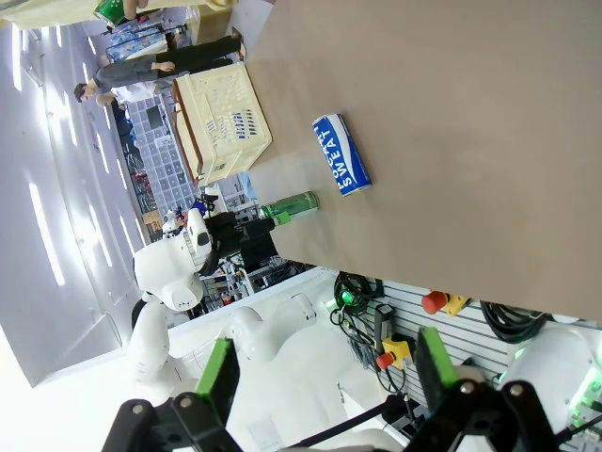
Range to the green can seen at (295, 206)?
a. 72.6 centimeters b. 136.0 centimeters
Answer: a
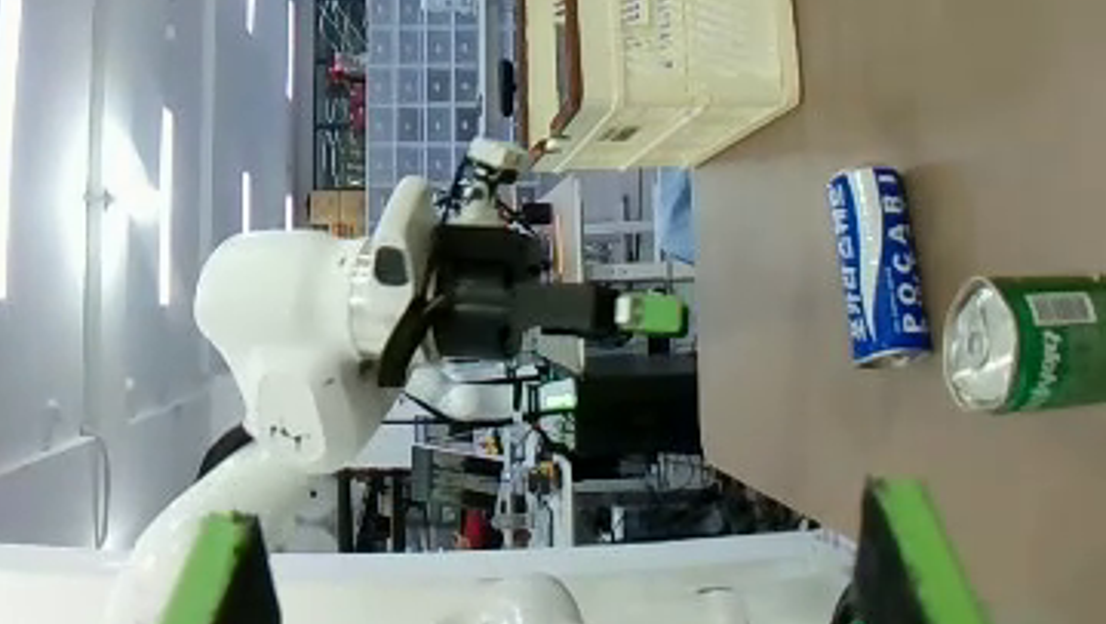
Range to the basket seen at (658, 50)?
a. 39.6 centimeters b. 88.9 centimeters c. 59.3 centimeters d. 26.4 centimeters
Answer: b
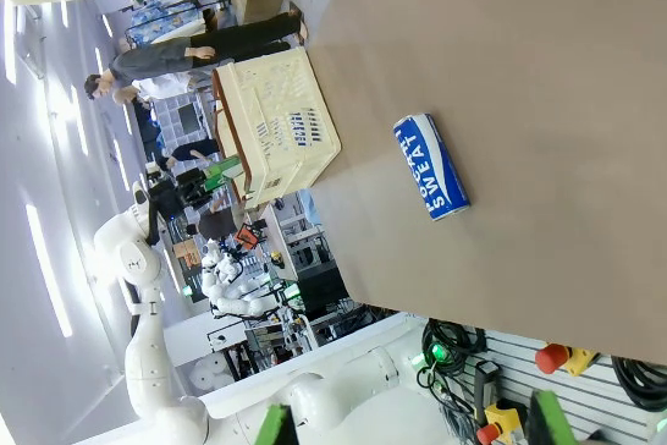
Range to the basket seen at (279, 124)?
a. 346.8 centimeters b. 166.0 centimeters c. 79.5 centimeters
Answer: c
